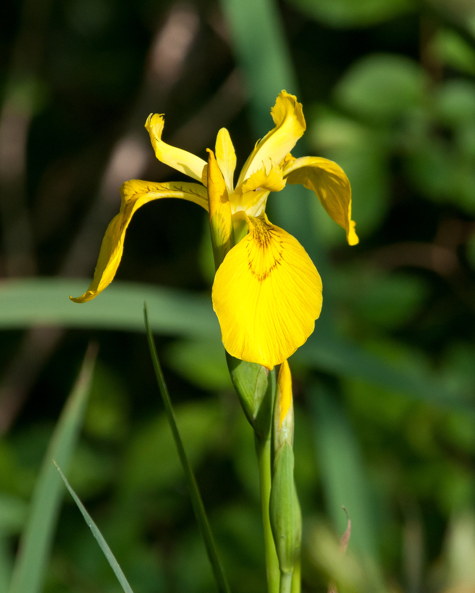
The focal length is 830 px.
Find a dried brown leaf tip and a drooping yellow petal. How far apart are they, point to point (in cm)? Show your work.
Dried brown leaf tip: at (346, 534), depth ≈ 28.5 cm
Drooping yellow petal: at (266, 295), depth ≈ 28.2 cm
Gap across the image ≈ 8.6 cm
Depth gap = 28.5 − 28.2 = 0.3 cm
Distance = √(gap across the image² + depth gap²) = √(8.6² + 0.3²) = 8.6 cm
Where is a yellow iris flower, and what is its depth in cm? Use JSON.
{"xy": [238, 216], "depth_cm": 29.9}
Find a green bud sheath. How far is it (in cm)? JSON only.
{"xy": [285, 510], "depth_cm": 28.2}
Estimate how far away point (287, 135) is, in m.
0.328
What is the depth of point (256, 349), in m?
0.267
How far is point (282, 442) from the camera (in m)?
0.284
